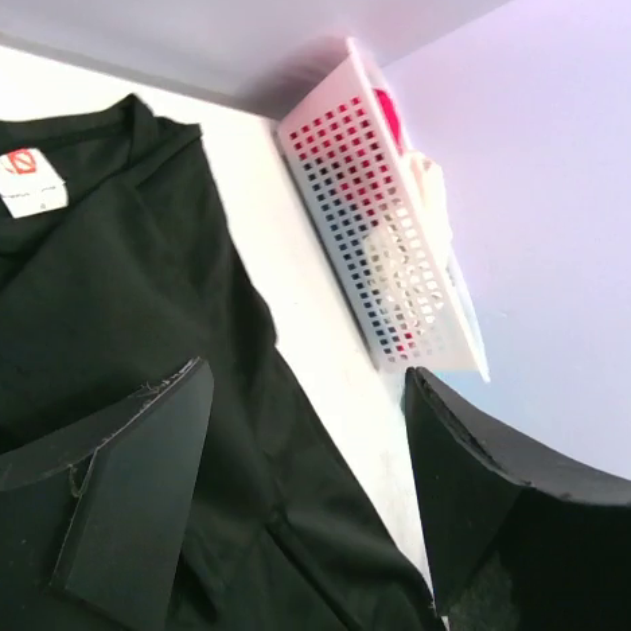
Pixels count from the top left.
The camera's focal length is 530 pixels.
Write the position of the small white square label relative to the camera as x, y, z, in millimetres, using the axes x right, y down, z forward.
(-116, -51, 206)

